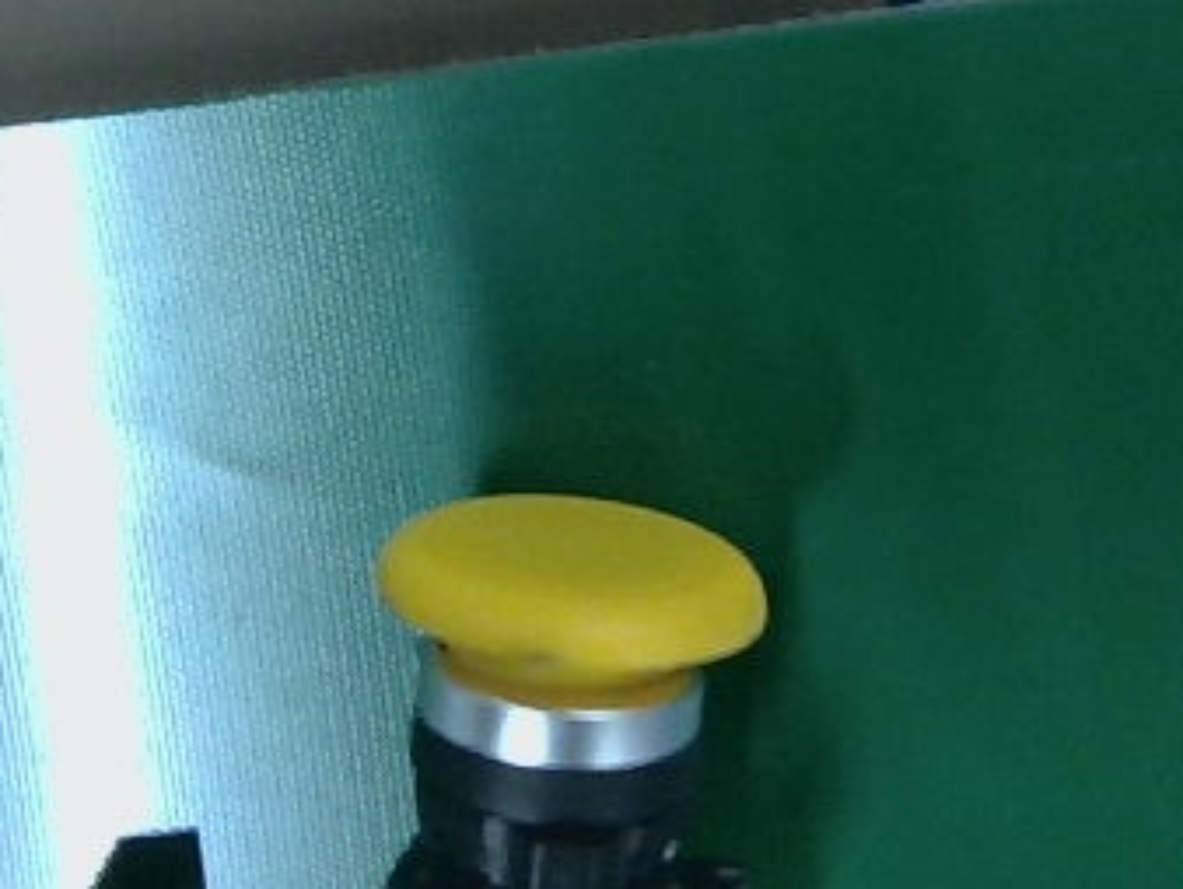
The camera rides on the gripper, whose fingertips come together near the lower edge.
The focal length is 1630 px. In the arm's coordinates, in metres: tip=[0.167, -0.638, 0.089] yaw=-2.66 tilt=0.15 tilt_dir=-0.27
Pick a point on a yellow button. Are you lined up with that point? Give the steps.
Yellow button: pixel (551, 600)
Going straight down, the gripper lands at: (695, 818)
Gap right in the picture ≈ -0.014 m
Gap up in the picture ≈ 0.025 m
Picture right, in the arm's axes = (cos(yaw), sin(yaw)) = (cos(-2.66), sin(-2.66)) = (-0.886, -0.463)
Picture up, in the arm's axes = (-sin(yaw), cos(yaw)) = (0.463, -0.886)
Move = gap right × picture right + gap up × picture up = -0.014 × (-0.886, -0.463) + 0.025 × (0.463, -0.886) = (0.024, -0.016) m
Target = tip + move = (0.167, -0.638) + (0.024, -0.016) = (0.191, -0.654) m
Distance to move = √(0.024² + (-0.016)²) = 0.029 m
Lined up (within 0.02 m)? 0.029 ≥ 0.02, so no
